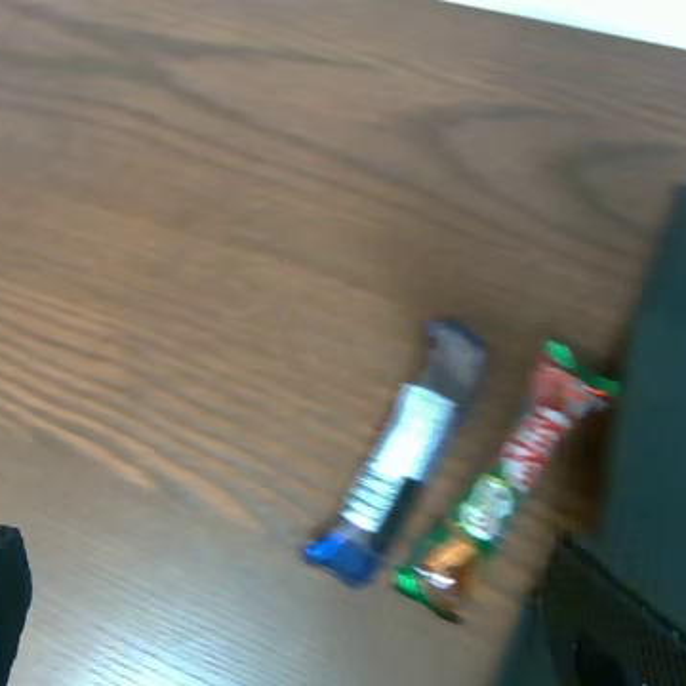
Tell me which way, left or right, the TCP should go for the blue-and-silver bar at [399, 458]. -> right
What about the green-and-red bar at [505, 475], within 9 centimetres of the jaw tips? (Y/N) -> N
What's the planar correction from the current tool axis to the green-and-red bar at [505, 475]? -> right: 10.2 centimetres / down: 10.4 centimetres
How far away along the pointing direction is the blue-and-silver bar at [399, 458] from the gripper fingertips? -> 16.6 centimetres
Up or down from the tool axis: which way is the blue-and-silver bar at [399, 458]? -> down
